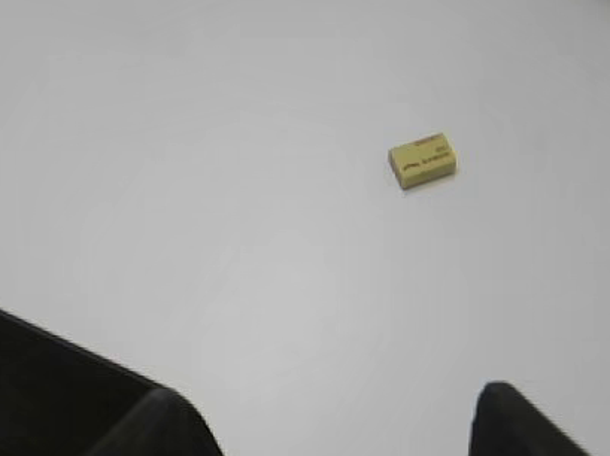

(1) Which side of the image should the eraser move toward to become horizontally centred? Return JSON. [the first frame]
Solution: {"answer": "left"}
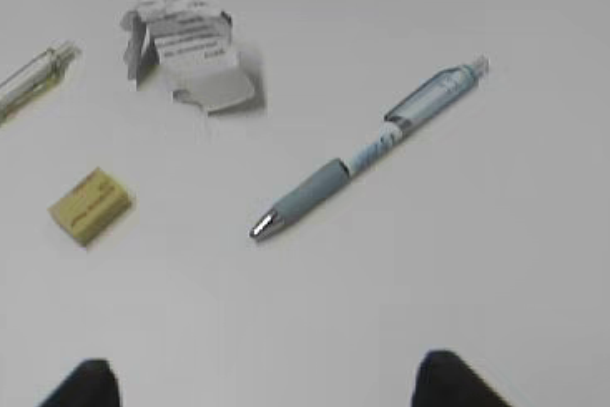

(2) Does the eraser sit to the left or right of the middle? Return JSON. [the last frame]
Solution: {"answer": "left"}
